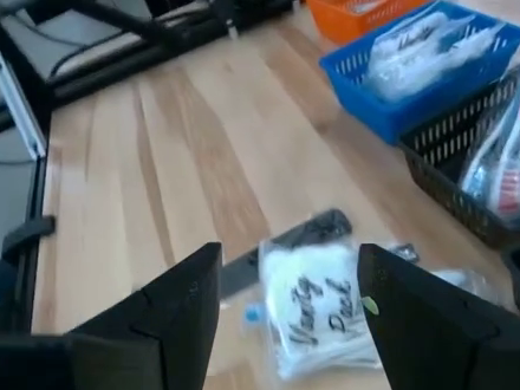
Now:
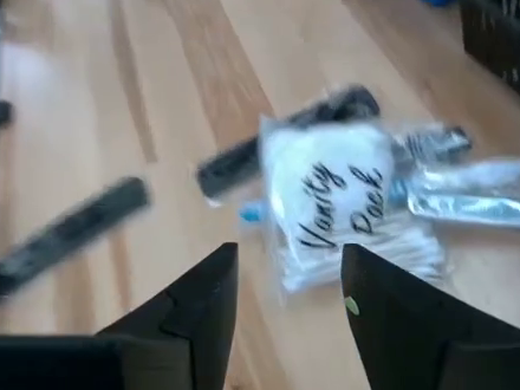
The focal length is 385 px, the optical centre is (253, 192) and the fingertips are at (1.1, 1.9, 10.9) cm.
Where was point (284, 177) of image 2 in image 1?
[277, 287]
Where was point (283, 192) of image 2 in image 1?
[276, 298]
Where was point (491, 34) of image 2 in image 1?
[427, 177]
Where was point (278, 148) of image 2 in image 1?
[272, 264]
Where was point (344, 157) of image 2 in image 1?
[321, 271]
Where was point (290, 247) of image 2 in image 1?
[282, 342]
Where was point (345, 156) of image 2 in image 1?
[322, 270]
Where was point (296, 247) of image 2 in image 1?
[287, 343]
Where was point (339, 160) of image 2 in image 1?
[318, 273]
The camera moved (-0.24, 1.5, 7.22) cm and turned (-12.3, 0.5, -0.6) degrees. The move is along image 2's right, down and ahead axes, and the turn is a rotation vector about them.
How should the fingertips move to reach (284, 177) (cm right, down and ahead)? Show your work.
In image 1: (277, 287)
Lens distortion: small
Without the rotation = (277, 287) rotated by (12.3, -0.5, 0.6) degrees = (272, 203)
Parallax in y = 203 - 177 = 26 px
Pixels from centre = 203 - 192 = 11 px
Depth = (focal length × move down - pixels from centre × move ahead) / parallax = (385 × 1.5 - 11 × 7.22) / 26 = (577.5 - 79.42) / 26 = 498.08 / 26 = 19.2 cm
Right of the camera = (x - centre x) × depth / focal length = (284 - 253) × 19.2 / 385 = 1.5 cm
Down from the camera = (y - centre y) × depth / focal length = (177 - 192) × 19.2 / 385 = -0.7 cm
From the fingertips = (right, down, depth) - fingertips = (1.5, -0.7, 19.2) - (1.1, 1.9, 10.9) = (0.4, -2.6, 8.3) cm
Between the fingers? no
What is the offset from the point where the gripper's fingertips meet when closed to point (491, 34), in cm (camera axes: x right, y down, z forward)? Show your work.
In image 1: (427, 177)
Lens distortion: small
Without the rotation = (427, 177) rotated by (12.3, -0.5, 0.6) degrees = (429, 94)
Parallax in x = 429 - 491 = -62 px
Pixels from centre = 429 - 253 = 176 px
Depth = (focal length × move right - pixels from centre × move ahead) / parallax = (385 × (-0.24) - 176 × 7.22) / (-62) = (-92.4 - 1270.72) / (-62) = -1363.12 / (-62) = 22.0 cm
Right of the camera ≈ 13.8 cm
Down from the camera ≈ -9.1 cm
From the fingertips = (right, down, depth) - fingertips = (13.8, -9.1, 22.0) - (1.1, 1.9, 10.9) = (12.7, -11.0, 11.1) cm
Between the fingers? no
